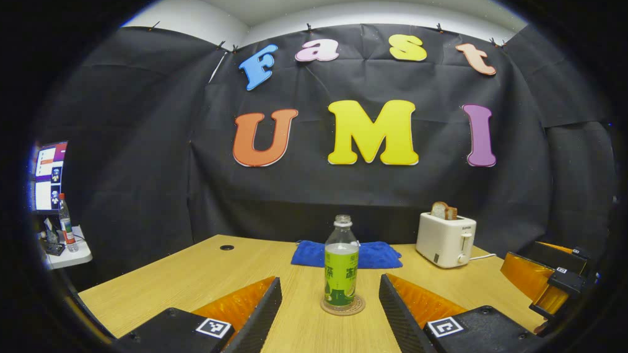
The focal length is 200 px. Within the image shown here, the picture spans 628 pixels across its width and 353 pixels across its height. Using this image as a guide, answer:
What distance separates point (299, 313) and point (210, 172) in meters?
0.744

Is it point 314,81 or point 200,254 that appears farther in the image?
point 314,81

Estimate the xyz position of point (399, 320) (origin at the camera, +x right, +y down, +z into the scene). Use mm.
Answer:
(48, 91, 75)

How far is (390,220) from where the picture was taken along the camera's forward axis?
0.653 meters

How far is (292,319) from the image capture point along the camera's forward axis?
249 mm

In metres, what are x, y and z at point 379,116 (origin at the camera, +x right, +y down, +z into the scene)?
(0.240, -0.262, 0.690)

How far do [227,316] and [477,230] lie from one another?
857 mm

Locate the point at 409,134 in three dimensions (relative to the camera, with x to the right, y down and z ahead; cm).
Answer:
(34.9, -18.8, 66.0)

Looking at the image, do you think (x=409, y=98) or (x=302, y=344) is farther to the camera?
(x=409, y=98)

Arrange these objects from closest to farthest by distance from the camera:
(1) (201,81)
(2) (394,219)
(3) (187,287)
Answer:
(3) (187,287) → (2) (394,219) → (1) (201,81)

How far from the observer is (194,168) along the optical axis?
0.801m

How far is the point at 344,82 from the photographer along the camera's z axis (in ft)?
2.431

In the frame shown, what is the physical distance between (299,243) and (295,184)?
24.4cm

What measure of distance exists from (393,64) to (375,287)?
0.949 meters

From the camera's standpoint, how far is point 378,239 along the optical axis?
66.0 centimetres

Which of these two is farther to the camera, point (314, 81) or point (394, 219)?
point (314, 81)

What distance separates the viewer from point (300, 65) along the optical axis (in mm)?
822

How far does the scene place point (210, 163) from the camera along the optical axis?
80.4cm

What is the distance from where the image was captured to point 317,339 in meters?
0.196

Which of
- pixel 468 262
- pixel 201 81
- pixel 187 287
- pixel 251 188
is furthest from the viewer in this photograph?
pixel 201 81

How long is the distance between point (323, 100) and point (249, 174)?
44.7 cm

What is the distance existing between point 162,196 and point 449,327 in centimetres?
94.1

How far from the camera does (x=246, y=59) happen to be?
3.136 feet
